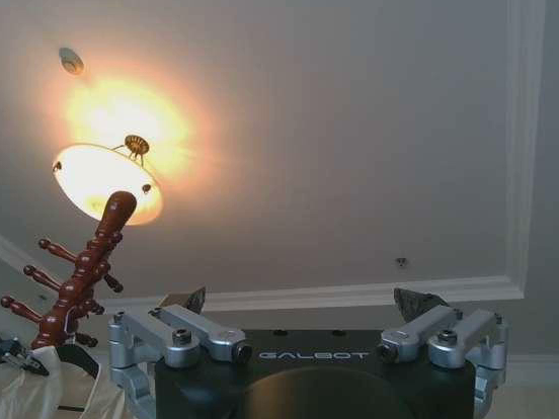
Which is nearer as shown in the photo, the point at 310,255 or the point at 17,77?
the point at 17,77

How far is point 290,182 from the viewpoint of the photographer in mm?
2337

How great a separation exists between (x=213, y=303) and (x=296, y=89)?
2.220 metres

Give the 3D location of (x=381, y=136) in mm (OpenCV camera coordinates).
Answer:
(509, -368, 1977)

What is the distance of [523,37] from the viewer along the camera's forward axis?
58.39 inches

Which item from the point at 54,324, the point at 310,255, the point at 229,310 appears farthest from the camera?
the point at 229,310

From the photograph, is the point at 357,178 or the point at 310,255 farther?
the point at 310,255

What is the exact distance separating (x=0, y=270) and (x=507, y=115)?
13.725 feet

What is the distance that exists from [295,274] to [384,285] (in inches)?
26.69

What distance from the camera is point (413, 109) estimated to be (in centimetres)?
183.8

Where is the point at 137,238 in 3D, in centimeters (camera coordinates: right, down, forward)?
(-110.1, 22.3, 307.3)

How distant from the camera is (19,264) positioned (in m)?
3.536

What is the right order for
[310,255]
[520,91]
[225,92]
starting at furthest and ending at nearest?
[310,255]
[225,92]
[520,91]

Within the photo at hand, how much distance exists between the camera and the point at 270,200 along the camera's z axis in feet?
8.148

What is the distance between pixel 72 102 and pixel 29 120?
1.236 ft

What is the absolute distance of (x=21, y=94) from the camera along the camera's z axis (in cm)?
214.8

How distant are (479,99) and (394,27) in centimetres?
52.0

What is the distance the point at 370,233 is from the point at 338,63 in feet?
3.935

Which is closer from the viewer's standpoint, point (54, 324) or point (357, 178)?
point (54, 324)

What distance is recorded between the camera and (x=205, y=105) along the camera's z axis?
6.592 ft

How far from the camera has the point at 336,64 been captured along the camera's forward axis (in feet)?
5.669

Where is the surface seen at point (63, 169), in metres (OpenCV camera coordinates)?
(-1.062, -0.197, 1.937)

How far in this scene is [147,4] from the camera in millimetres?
1659
